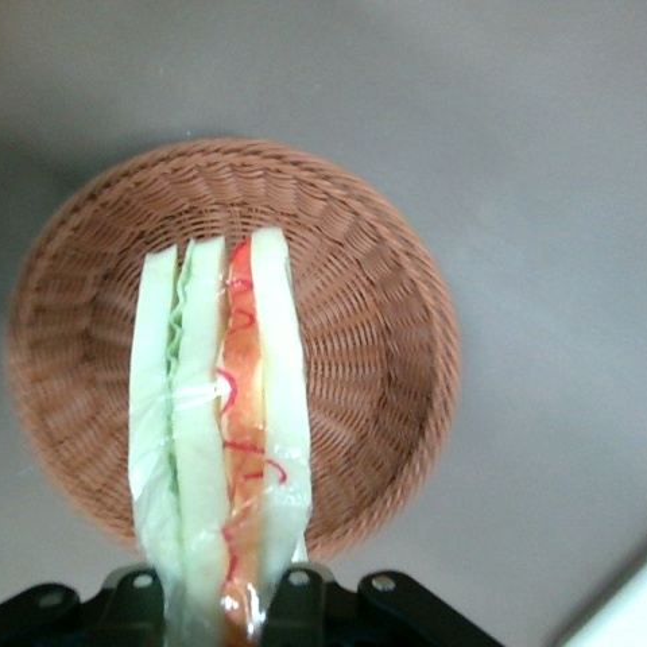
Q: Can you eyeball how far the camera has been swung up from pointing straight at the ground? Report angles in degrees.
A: about 13 deg
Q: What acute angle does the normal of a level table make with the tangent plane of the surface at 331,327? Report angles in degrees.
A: about 82 deg
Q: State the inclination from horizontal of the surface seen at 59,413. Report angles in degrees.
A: about 61 deg
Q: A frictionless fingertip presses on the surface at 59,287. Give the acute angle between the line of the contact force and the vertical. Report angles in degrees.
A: about 57 deg
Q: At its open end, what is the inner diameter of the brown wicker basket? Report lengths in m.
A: about 0.269 m
